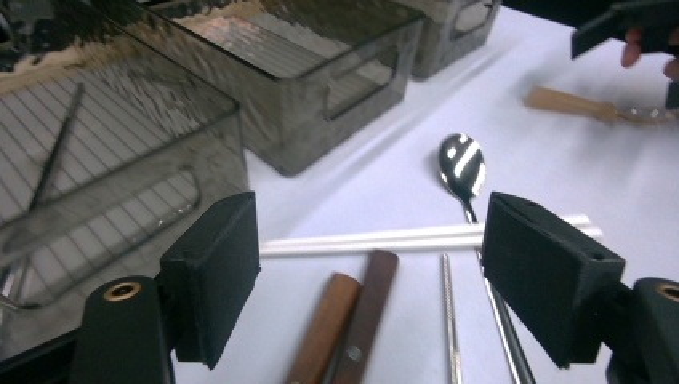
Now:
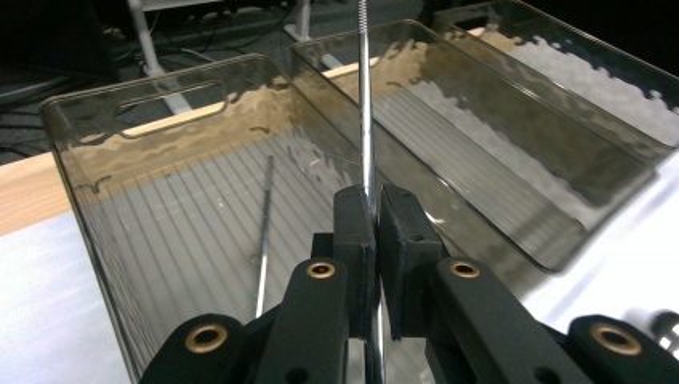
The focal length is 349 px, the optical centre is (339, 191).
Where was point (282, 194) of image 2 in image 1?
[90, 110]
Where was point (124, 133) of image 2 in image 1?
out of view
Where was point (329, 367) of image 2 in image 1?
on the gripper
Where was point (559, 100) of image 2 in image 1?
out of view
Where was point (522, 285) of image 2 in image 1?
[278, 109]
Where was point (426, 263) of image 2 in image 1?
on the gripper
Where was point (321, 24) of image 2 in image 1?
hidden
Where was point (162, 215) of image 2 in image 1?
out of view
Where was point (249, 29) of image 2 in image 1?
hidden
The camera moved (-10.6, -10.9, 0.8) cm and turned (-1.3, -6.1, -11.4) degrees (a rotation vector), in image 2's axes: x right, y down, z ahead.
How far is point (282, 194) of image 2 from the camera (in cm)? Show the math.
Match in image 1: (90, 110)
Lens distortion: small
Corrected for the turn = (90, 110) rotated by (1.3, 6.1, 11.4) degrees = (161, 66)
Parallax in y = 66 - 194 = -128 px
Pixels from centre = 66 - 191 = -125 px
Depth = (focal length * move down - pixels from centre * move ahead) / parallax = (349 * (-10.9) - (-125) * 0.8) / (-128) = (-3804.1 - (-100)) / (-128) = -3704.1 / (-128) = 28.9 cm
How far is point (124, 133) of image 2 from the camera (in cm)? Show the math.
Match in image 1: out of view, so can't triangulate
Estimated depth ≈ 26.0 cm
